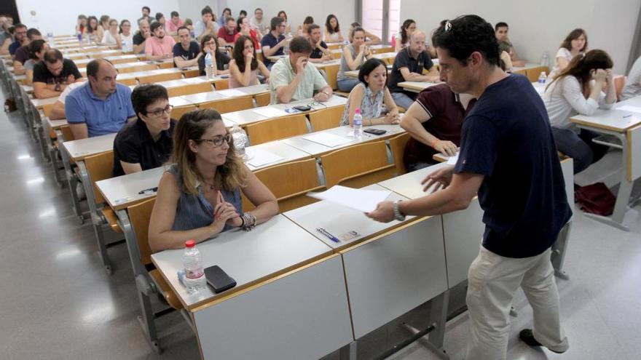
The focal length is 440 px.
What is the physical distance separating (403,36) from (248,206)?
5.65m

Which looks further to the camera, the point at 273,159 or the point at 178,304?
the point at 273,159

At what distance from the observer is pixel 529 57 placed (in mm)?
6473

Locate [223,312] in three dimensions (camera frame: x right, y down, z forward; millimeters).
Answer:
(-317, 435, 1455)

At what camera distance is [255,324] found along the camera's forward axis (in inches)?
59.9

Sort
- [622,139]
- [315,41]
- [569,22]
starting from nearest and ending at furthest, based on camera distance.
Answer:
1. [622,139]
2. [569,22]
3. [315,41]

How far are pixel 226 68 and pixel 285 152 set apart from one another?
12.8 ft

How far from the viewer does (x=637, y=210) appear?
3645mm

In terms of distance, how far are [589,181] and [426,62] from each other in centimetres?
234

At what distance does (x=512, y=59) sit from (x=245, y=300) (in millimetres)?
6028

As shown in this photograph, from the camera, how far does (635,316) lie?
245cm

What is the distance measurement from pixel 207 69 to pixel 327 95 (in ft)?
6.84

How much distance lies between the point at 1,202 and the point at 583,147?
5.13 m

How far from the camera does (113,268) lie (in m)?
3.01

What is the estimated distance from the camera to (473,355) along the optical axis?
1801mm

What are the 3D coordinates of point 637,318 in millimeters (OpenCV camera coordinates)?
(1740, 763, 2432)

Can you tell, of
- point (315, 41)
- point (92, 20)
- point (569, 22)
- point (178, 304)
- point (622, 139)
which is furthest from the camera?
point (92, 20)

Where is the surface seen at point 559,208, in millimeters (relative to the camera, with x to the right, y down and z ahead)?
(875, 104, 1621)

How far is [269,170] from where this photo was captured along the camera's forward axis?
250 cm

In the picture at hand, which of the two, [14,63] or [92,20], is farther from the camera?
[92,20]

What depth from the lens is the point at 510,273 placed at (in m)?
1.67

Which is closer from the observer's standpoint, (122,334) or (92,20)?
(122,334)

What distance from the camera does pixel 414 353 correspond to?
2227 mm
